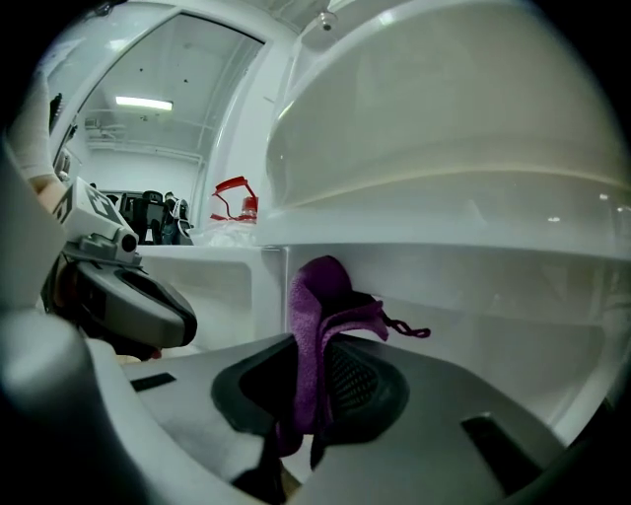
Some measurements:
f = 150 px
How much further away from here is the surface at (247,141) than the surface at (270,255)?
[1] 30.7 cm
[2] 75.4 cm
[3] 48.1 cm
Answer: [3]
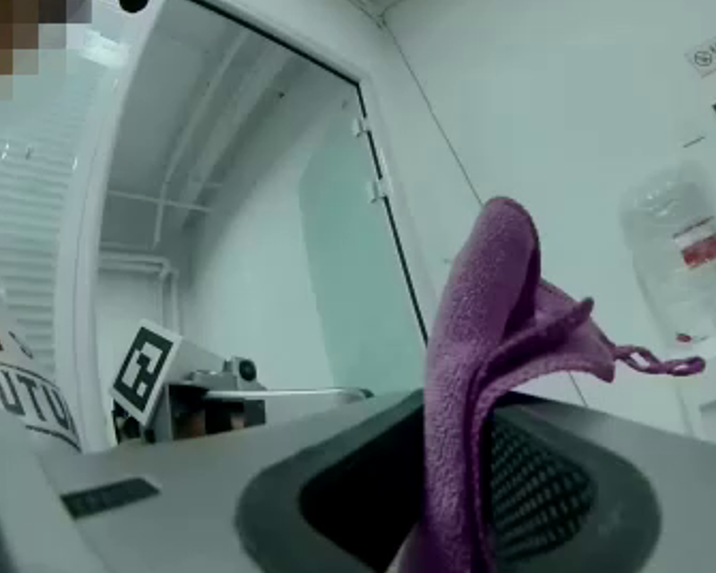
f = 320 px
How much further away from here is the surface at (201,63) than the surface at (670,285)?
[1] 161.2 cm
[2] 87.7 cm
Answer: [1]
